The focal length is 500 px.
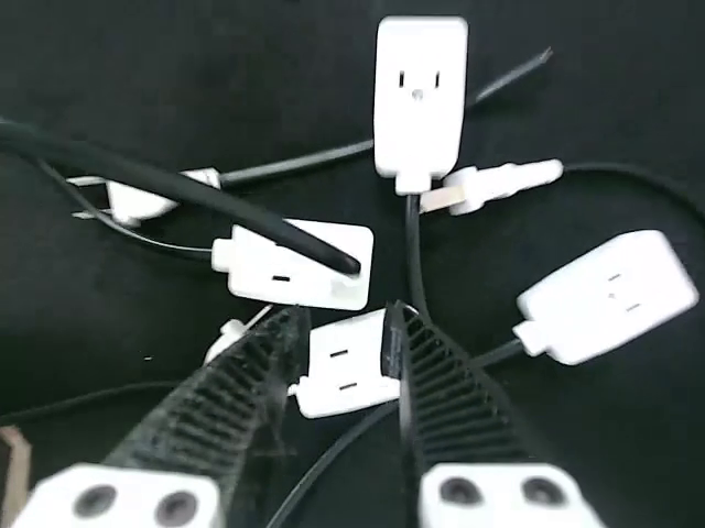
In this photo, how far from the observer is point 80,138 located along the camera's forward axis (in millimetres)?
195

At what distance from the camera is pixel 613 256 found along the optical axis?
16.8cm

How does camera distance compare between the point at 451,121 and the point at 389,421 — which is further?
the point at 389,421

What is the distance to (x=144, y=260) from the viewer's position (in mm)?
193

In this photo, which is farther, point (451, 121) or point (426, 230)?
point (426, 230)

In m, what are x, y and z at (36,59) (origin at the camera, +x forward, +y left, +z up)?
(0.197, 0.121, 0.077)

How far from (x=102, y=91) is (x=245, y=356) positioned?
0.141 m

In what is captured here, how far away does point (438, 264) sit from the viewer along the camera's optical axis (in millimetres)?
190

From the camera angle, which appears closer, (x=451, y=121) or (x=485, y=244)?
(x=451, y=121)

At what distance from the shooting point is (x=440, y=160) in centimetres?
17.0

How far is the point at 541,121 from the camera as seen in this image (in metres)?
0.190

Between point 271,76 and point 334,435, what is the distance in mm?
139

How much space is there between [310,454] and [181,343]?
6.5 centimetres

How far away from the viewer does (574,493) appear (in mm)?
75

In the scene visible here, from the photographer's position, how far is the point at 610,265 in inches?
6.62

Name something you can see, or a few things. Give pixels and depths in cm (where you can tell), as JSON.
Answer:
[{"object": "white socket block", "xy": [343, 370], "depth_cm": 17.0}, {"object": "three-hole socket", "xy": [419, 95], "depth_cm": 16.9}, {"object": "black cable", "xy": [166, 183]}, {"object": "loose plug", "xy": [489, 183], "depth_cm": 17.2}]

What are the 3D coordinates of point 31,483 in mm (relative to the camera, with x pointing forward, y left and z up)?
(192, 121, -88)

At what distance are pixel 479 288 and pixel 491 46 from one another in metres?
0.092
